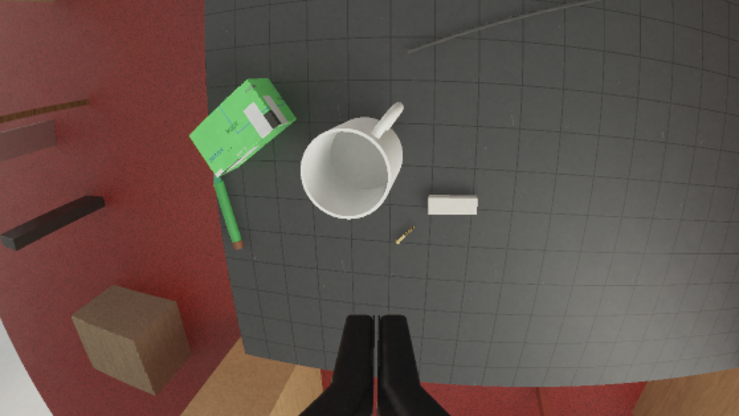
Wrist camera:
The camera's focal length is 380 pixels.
Is the block at column 452, row 204 positioned to the left or right of the gripper in this frame? Format: JSON
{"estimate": "right"}
Relative to my gripper, is the marker at column 228, row 213 on the left or the right? Format: JSON
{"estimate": "left"}
Where does the mug at column 352, row 166 sit laterally compared with the fingertips, in centimetres? Format: JSON Use signs: + is right.
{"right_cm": -3.0}
Determine whether the box at column 241, row 125 is positioned to the right of the gripper in the frame. Format: JSON
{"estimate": false}
What about the spot at pixel column 613, row 73, within 97 centimeters of the jaw tips? Format: JSON
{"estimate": true}
how far in front of the tool tip is the mug at column 352, row 166, along the approach
Report lengths in centimetres. Format: JSON
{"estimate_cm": 35.5}
Give the lateral move that would center the gripper on the spot at pixel column 260, row 90. Report lengths in centimetres. Format: JSON Positive means right.
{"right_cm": -13.4}
need to line the fingers up with the spot at pixel column 492, row 252, which way, left or right? Format: JSON
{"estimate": "right"}
